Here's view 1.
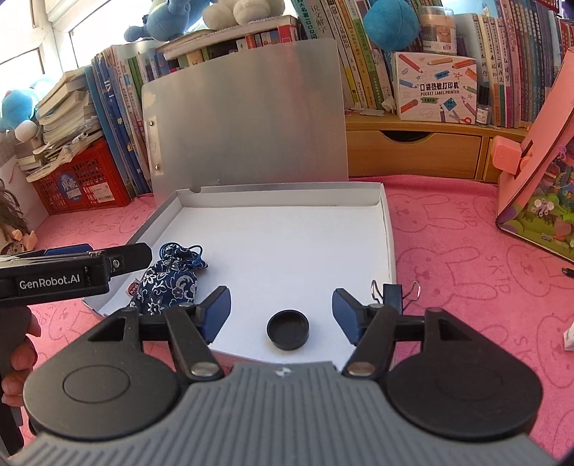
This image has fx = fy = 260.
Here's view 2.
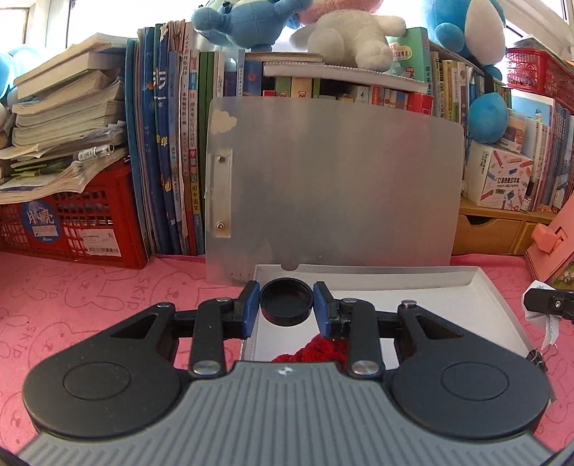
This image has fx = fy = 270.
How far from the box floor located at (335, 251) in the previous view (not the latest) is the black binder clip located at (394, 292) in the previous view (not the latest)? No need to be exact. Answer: 4 in
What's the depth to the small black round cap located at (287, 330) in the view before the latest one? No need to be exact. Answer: 8 in
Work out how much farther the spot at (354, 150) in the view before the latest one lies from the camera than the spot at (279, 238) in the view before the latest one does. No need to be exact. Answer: 2 in
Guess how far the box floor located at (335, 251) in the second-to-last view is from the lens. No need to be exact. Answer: 11 in
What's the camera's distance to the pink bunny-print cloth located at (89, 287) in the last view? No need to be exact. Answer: 11 in
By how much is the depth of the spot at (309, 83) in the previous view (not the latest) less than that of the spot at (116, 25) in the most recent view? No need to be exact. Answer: 2 in
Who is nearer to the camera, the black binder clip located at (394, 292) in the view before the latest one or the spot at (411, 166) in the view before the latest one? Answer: the black binder clip located at (394, 292) in the view before the latest one
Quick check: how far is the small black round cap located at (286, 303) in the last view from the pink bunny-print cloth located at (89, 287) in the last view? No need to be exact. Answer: 11 in
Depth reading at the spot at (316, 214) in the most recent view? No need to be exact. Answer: 12 in
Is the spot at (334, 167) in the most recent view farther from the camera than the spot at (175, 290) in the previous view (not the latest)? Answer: yep
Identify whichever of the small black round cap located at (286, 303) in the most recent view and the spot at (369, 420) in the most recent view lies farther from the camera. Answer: the small black round cap located at (286, 303) in the most recent view
